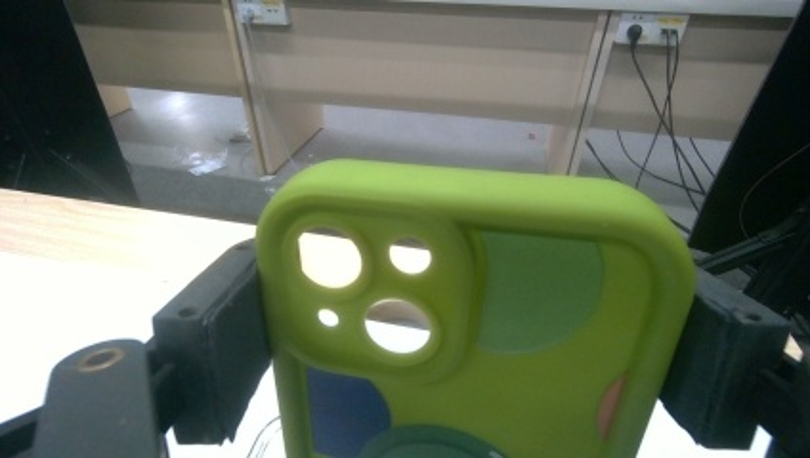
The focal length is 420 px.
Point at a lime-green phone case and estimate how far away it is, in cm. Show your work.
Position in the image: (537, 292)
Opposite edges: (266, 309), (686, 309)
Apparent size = 686 - 266 = 420 px
Actual size: about 7.4 cm
Depth = focal length * actual size / apparent size = 420 * 7.4 / 420 = 7.4 cm
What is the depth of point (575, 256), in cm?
6.7
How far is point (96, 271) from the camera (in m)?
0.285
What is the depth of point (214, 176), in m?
1.700
